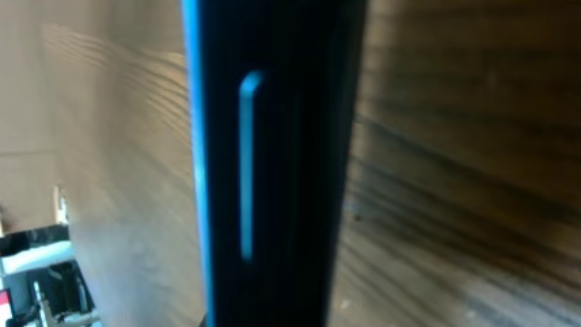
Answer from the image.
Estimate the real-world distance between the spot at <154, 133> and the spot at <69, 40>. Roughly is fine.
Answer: 29 cm
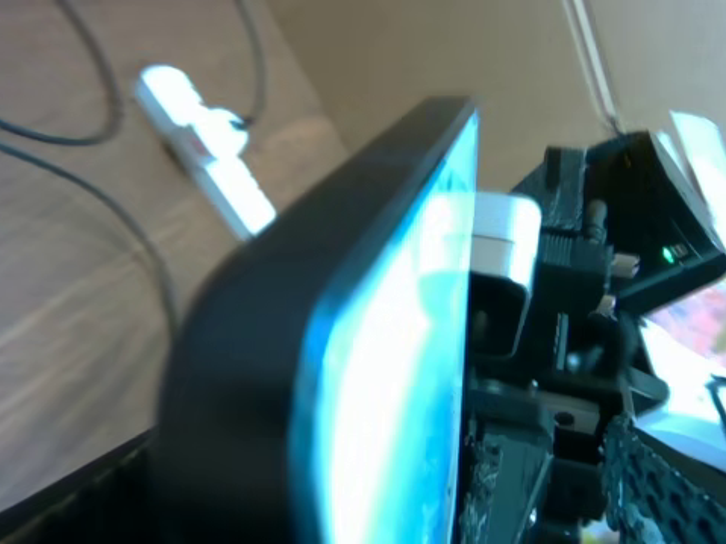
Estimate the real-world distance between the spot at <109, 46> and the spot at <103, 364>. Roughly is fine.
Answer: 31 cm
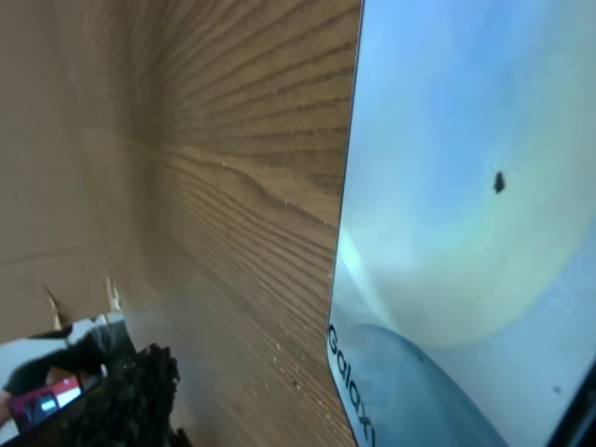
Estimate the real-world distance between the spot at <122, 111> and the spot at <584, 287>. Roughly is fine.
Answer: 36 cm
